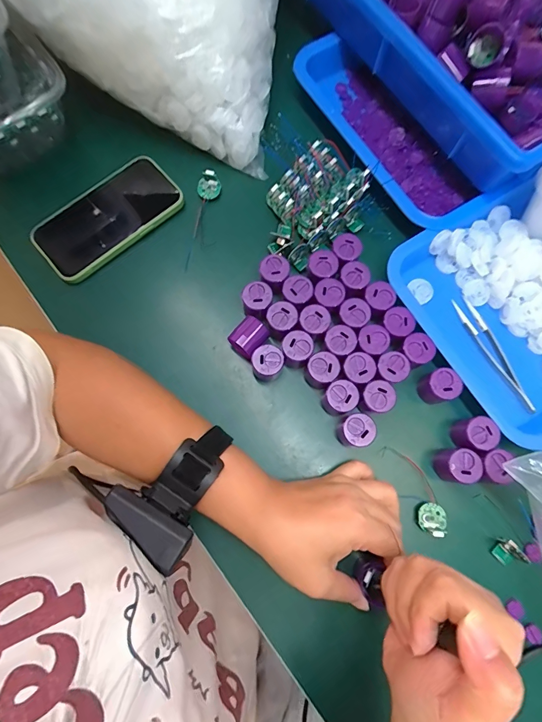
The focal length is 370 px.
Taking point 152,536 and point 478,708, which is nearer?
point 478,708

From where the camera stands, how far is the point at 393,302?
34.3 cm

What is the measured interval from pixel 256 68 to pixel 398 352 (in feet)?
1.04

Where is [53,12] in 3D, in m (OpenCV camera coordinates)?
(-0.192, -0.308, 0.326)

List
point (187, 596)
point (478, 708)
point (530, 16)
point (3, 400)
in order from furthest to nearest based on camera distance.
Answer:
1. point (530, 16)
2. point (187, 596)
3. point (3, 400)
4. point (478, 708)

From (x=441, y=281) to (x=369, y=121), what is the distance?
8.08 inches

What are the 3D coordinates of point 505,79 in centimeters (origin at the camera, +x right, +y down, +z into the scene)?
(21.3, -25.5, 33.5)

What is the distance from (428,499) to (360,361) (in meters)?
0.14

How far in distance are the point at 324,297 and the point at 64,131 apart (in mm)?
347

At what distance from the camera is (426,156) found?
40.8 cm

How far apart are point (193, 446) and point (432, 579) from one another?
0.17 meters

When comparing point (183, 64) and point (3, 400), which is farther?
point (183, 64)

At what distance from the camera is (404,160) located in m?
0.41

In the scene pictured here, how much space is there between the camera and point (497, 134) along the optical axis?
1.058 feet

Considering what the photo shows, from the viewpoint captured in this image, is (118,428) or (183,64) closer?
(118,428)

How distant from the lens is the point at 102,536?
230mm

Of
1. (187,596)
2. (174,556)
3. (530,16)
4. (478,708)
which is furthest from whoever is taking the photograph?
(530,16)

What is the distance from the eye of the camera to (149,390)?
293mm

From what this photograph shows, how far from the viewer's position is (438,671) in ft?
0.62

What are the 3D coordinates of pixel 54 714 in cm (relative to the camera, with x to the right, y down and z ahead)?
(-9.7, 15.8, 16.5)

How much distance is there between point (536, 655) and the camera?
0.30m

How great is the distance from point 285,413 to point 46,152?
1.289 feet

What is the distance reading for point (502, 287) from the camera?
0.36m
